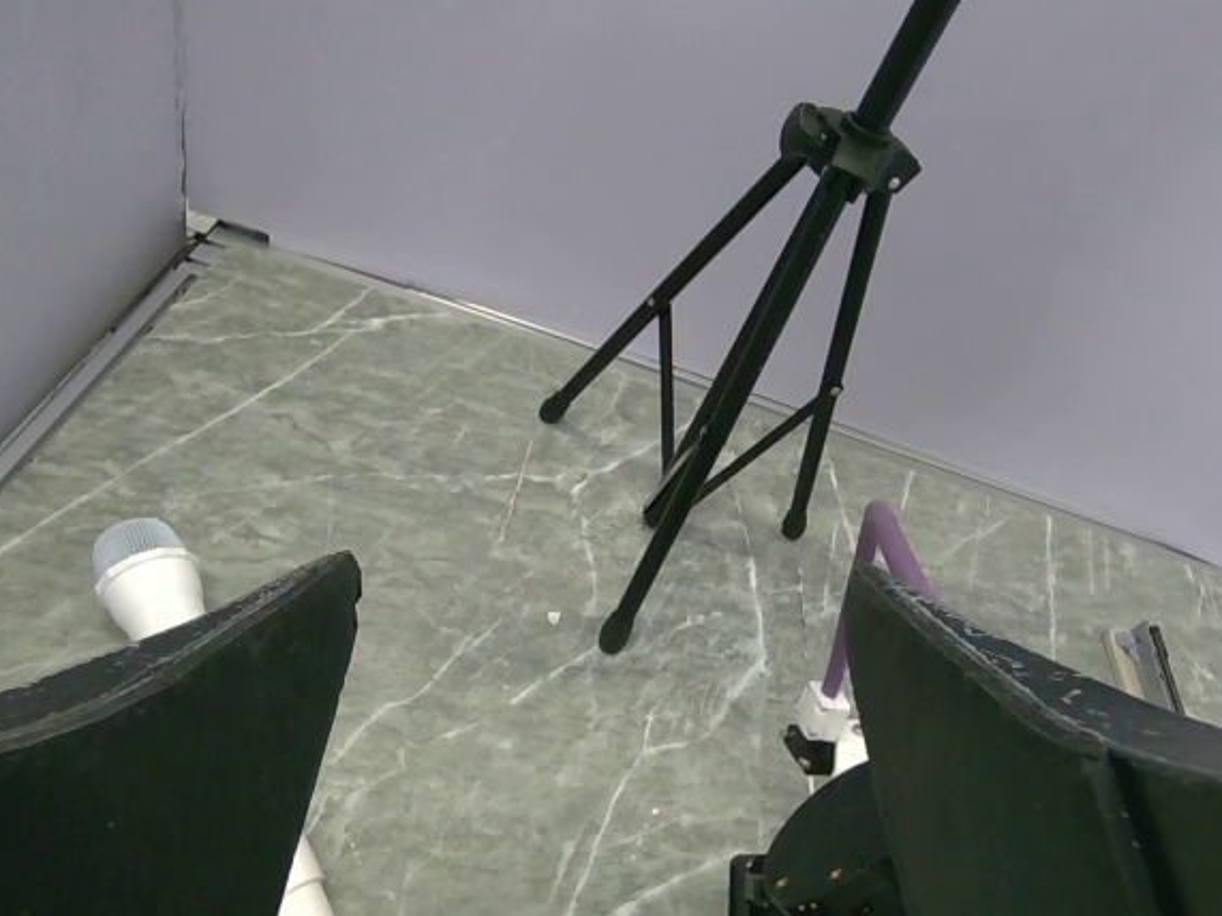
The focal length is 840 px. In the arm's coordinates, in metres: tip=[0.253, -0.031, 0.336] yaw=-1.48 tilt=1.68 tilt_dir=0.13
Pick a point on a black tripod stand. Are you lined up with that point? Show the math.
Black tripod stand: at (852, 153)
Where the gripper would land if lowered vertically: below the image
Offset right in the image ≈ 0.116 m
Offset up in the image ≈ 0.302 m
Image right, in the arm's axes = (cos(yaw), sin(yaw)) = (cos(-1.48), sin(-1.48)) = (0.091, -0.996)
Image up, in the arm's axes = (-sin(yaw), cos(yaw)) = (0.996, 0.091)
Move = offset right · image right + offset up · image up = 0.116 · (0.091, -0.996) + 0.302 · (0.996, 0.091) = (0.311, -0.088) m
Target = tip + move = (0.253, -0.031) + (0.311, -0.088) = (0.564, -0.119) m
Distance to move = √(0.311² + (-0.088)²) = 0.323 m
Lined up (within 0.02 m)? 0.323 ≥ 0.02, so no
